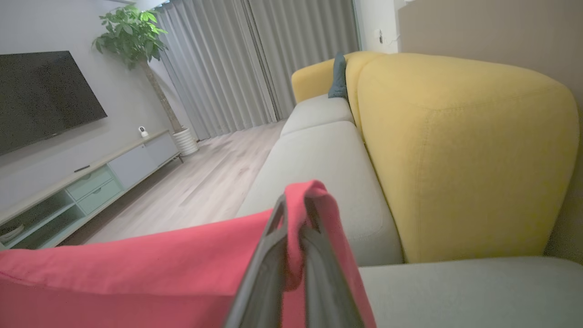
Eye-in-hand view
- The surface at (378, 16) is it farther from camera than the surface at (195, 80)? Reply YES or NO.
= NO
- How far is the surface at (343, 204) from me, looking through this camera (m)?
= 0.72
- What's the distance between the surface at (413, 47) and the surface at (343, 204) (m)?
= 1.08
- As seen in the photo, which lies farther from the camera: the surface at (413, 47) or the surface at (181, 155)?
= surface at (181, 155)
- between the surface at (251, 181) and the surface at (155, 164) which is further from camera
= surface at (155, 164)
